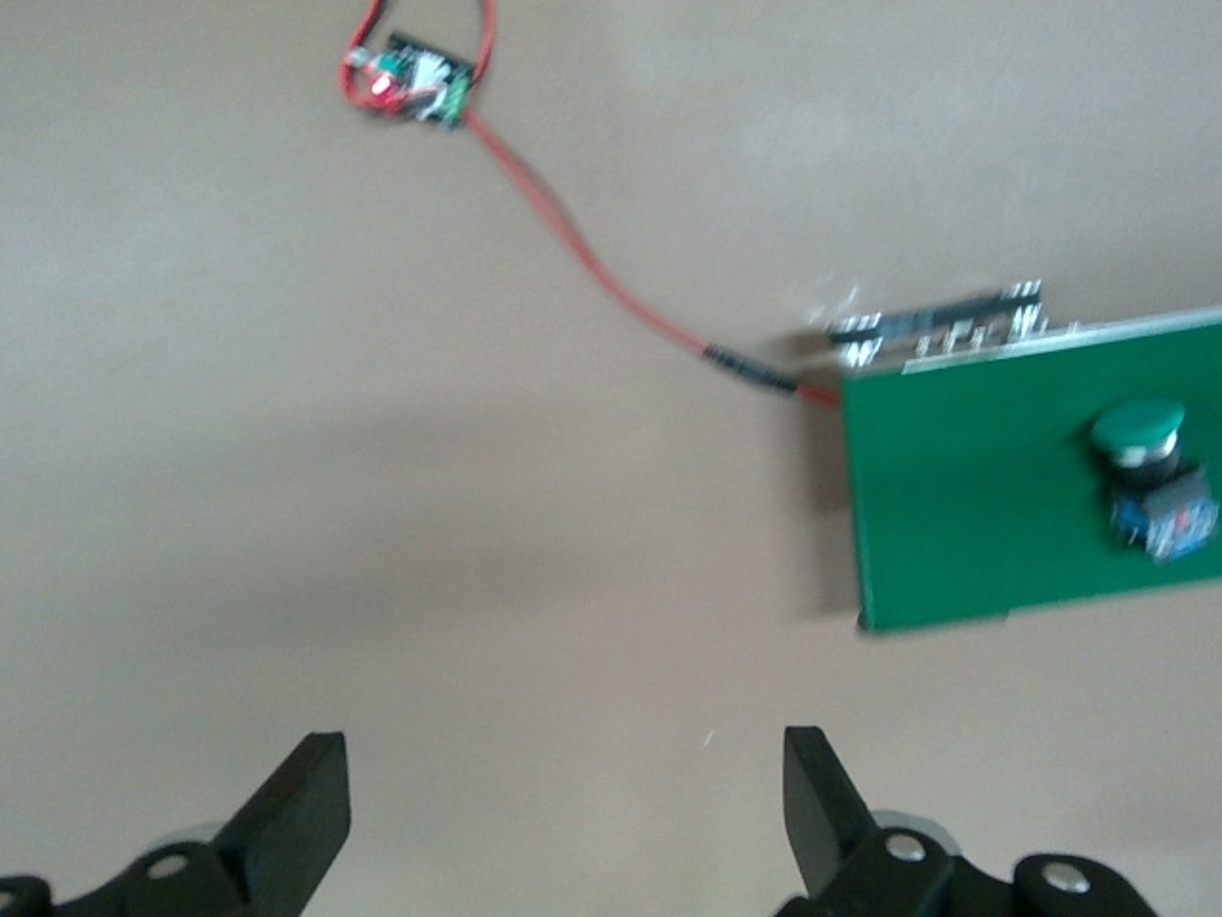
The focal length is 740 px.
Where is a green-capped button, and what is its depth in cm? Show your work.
Position in the image: (1142, 421)
Edges: (1135, 399), (1142, 448)
Span in the image = √((1142 - 1135)² + (448 - 399)²) = 49 px
Physical span ≈ 2.6 cm
Depth = focal length × physical span / span in the image = 740 × 2.6 / 49 = 39.3 cm
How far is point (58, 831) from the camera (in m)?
0.54
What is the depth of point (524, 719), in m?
0.51
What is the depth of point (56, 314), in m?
0.44
